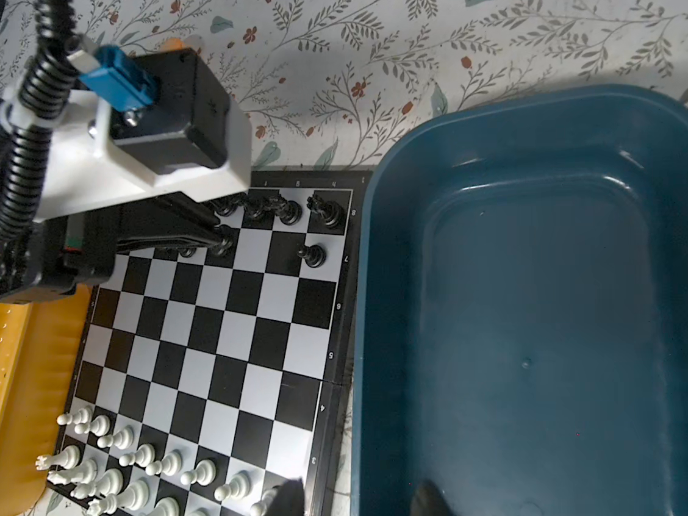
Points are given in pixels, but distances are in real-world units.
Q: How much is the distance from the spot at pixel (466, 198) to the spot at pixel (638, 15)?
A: about 14.6cm
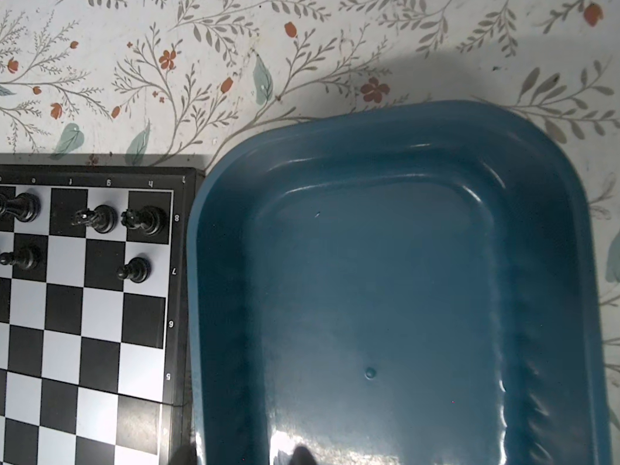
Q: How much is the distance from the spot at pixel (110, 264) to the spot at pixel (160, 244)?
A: about 3.9cm
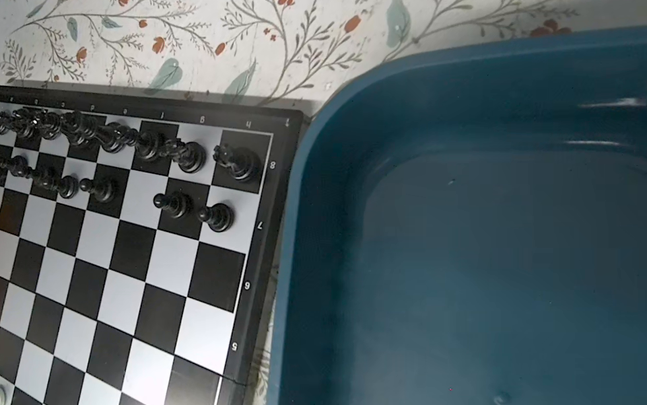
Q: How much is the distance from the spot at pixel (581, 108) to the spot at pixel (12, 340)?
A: about 35.6cm
